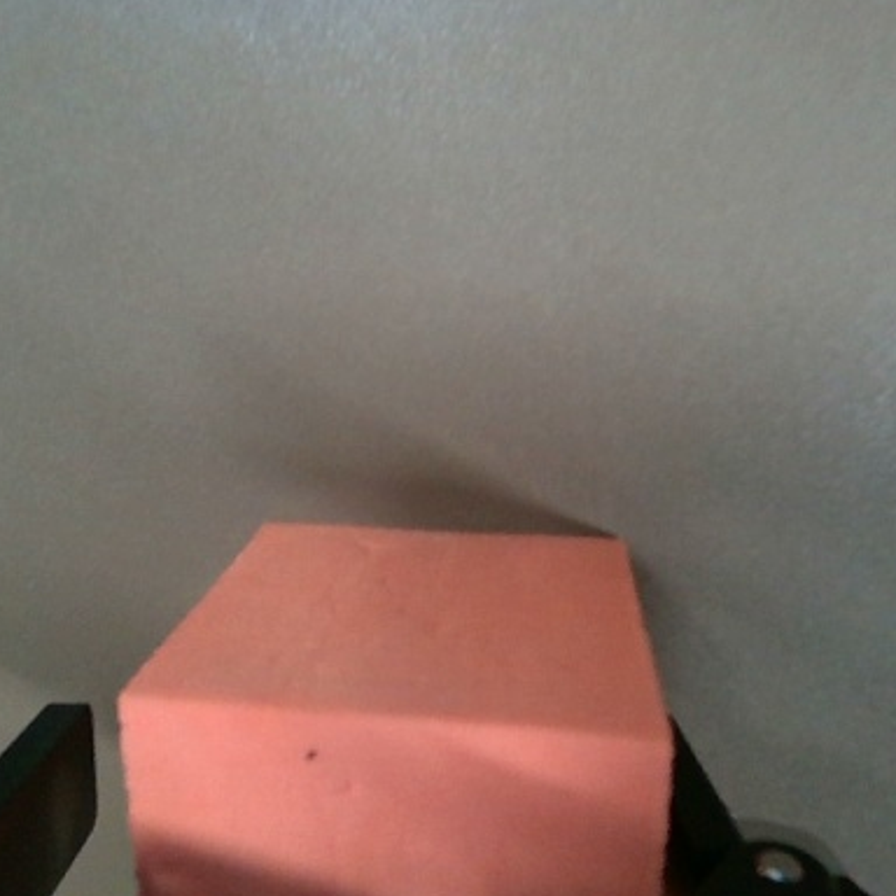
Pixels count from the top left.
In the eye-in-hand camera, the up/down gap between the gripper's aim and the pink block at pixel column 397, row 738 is 3.2cm up.
